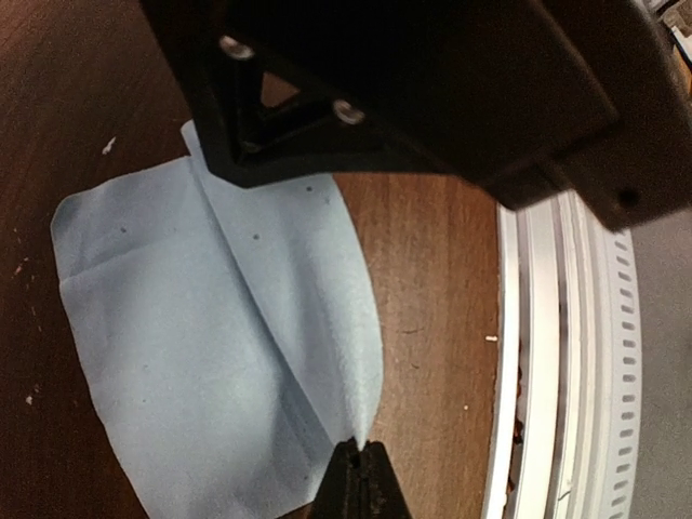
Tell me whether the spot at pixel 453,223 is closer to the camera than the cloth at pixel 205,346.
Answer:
no
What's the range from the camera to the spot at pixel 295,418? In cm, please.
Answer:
11.9 centimeters
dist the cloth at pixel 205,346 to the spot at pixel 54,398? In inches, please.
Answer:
2.5 inches
